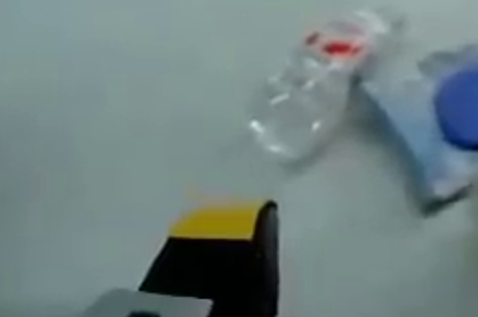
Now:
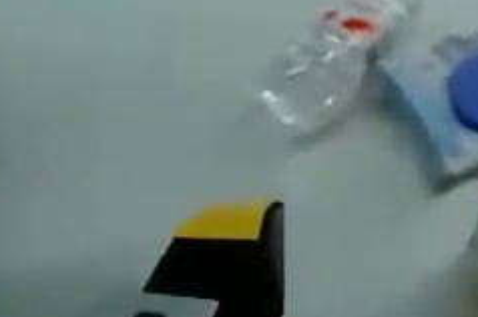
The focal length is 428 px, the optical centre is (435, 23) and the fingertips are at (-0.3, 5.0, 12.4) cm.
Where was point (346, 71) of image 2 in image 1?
[330, 96]
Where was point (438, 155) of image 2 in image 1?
[424, 177]
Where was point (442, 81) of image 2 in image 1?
[429, 99]
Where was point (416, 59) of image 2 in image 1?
[401, 78]
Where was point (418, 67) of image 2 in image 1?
[404, 86]
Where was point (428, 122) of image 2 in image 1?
[413, 144]
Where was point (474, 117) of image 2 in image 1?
[462, 135]
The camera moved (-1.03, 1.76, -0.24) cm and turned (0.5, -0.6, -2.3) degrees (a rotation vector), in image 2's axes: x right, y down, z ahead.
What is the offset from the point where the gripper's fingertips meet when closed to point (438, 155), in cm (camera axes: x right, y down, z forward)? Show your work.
In image 1: (424, 177)
Lens distortion: too large to triangulate
Depth: about 28.4 cm
Right of the camera: about 0.2 cm
Down from the camera: about 9.1 cm
From the fingertips = (right, down, depth) - fingertips = (0.2, 9.1, 28.4) - (-0.3, 5.0, 12.4) = (0.5, 4.1, 16.0) cm
Between the fingers? no
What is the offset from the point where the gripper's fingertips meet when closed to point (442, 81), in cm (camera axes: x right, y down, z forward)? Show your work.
In image 1: (429, 99)
Lens distortion: small
Without the rotation = (429, 99) rotated by (-0.5, 0.6, 2.3) degrees = (430, 103)
Shift in y = 103 - 81 = 22 px
Pixels from centre = 103 - 23 = 80 px
Depth = (focal length * move down - pixels from centre * move ahead) / shift = (428 * 1.76 - 80 * (-0.24)) / 22 = (753.28 - (-19.2)) / 22 = 772.48 / 22 = 35.1 cm
Right of the camera = (x - centre x) * depth / focal length = (442 - 435) * 35.1 / 428 = 0.6 cm
Down from the camera = (y - centre y) * depth / focal length = (81 - 23) * 35.1 / 428 = 4.8 cm
From the fingertips = (right, down, depth) - fingertips = (0.6, 4.8, 35.1) - (-0.3, 5.0, 12.4) = (0.9, -0.2, 22.7) cm
Between the fingers? no
